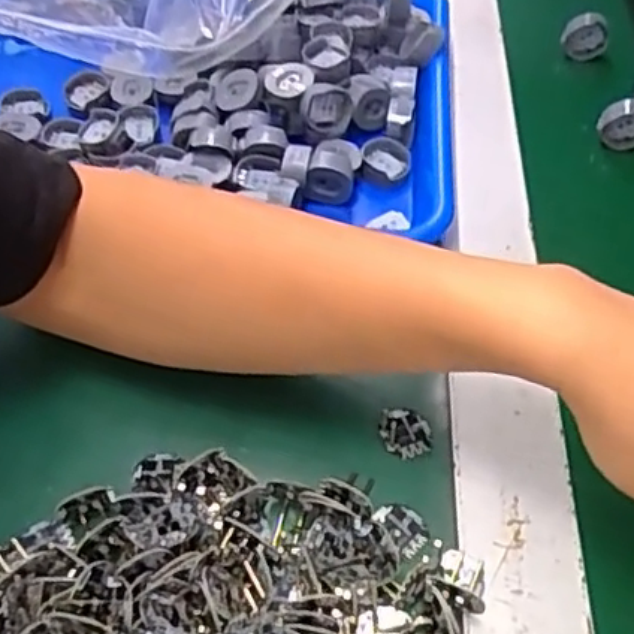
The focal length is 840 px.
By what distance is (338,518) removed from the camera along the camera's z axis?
1.117 ft

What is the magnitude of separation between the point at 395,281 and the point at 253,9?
21.8 cm

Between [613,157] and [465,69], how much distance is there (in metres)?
0.110

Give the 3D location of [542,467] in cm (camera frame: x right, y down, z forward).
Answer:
(9.8, 6.5, 36.6)

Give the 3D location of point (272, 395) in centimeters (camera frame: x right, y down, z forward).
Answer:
(-2.1, 3.8, 40.3)

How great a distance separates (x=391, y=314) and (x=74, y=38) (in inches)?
12.02

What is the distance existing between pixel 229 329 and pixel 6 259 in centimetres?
9.2

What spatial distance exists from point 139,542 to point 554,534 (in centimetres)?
16.8

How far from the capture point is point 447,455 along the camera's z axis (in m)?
0.372

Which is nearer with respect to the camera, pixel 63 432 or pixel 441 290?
pixel 441 290

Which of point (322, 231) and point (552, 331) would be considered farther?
point (322, 231)

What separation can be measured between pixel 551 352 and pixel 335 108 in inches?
9.40

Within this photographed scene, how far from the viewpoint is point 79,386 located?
15.39 inches

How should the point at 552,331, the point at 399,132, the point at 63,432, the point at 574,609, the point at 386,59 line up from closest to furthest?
the point at 552,331 < the point at 574,609 < the point at 63,432 < the point at 399,132 < the point at 386,59

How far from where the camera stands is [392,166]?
0.477m

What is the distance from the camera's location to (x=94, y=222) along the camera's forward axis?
0.346 m

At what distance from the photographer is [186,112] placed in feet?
1.559

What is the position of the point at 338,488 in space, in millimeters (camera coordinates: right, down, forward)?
(9, 69, 341)

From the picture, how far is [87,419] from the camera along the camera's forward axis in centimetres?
37.9

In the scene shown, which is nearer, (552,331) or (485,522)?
(552,331)

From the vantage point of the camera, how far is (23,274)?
0.341 m

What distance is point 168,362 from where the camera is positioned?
14.72 inches

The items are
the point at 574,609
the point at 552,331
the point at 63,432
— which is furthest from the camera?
the point at 63,432
